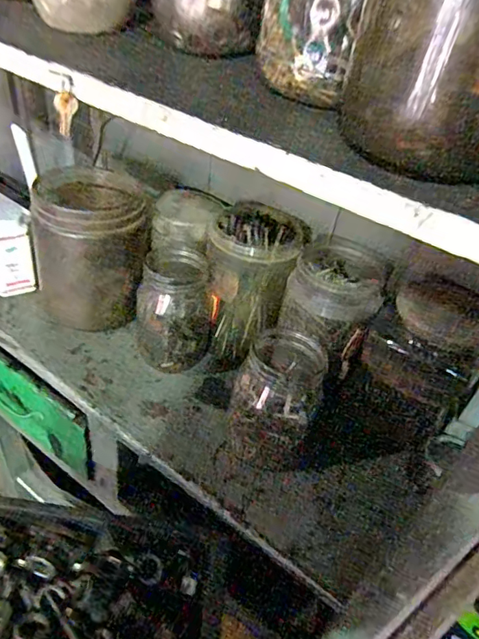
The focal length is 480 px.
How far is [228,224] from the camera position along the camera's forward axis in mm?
535

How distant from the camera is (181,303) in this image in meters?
0.508

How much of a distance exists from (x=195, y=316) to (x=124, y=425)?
13.8 cm

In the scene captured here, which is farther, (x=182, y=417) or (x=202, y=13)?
(x=182, y=417)

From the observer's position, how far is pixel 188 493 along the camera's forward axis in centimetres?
44.2

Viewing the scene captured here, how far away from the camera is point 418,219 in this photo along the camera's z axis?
21.9 centimetres

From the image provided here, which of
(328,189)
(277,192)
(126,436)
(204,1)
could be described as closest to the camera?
(328,189)

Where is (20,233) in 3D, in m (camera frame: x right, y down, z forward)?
(-0.269, -0.103, 0.586)

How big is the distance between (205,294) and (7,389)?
0.278m

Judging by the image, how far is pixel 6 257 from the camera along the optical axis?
1.919 ft

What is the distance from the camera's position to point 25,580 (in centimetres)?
36.1

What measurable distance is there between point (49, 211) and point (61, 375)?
177mm

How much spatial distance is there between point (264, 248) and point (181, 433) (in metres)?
0.216

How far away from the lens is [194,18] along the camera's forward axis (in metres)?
0.331

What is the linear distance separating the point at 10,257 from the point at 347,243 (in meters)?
0.399

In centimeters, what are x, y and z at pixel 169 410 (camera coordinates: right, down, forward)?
(-7.7, 10.0, 51.1)

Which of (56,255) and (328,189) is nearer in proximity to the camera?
(328,189)

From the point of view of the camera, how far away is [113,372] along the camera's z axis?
542mm

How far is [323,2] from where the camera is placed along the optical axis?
0.856 ft

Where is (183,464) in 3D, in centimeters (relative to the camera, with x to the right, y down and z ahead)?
(-5.6, 14.2, 45.8)

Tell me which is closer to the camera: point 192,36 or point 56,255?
point 192,36

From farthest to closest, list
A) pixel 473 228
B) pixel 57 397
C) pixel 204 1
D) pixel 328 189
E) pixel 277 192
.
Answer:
pixel 277 192, pixel 57 397, pixel 204 1, pixel 328 189, pixel 473 228

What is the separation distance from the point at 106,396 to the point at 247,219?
0.809 feet
